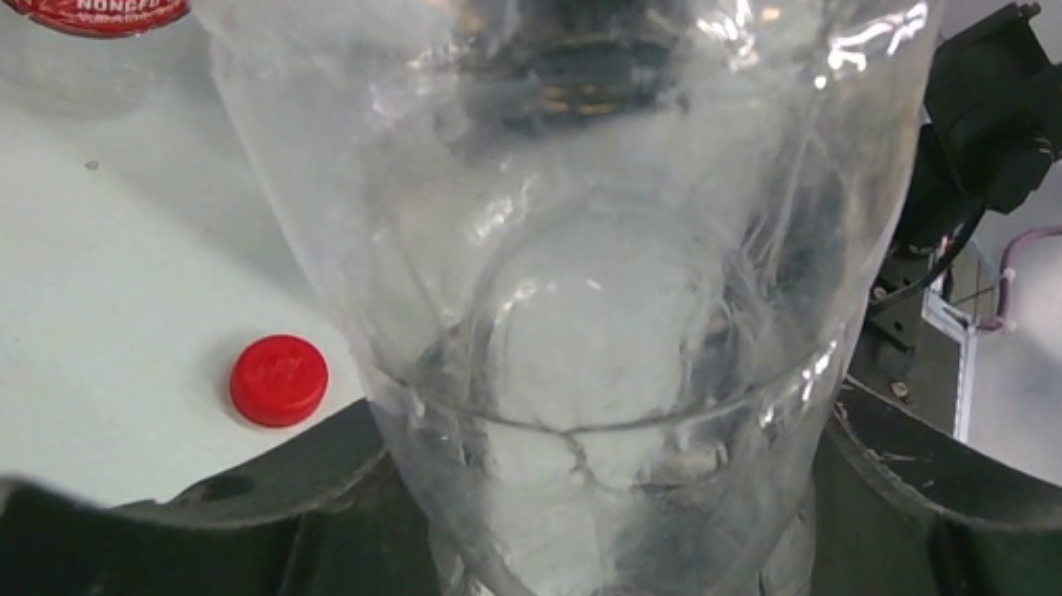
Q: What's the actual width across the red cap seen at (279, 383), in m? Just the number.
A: 0.031
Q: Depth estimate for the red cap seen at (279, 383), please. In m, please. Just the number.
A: 0.281
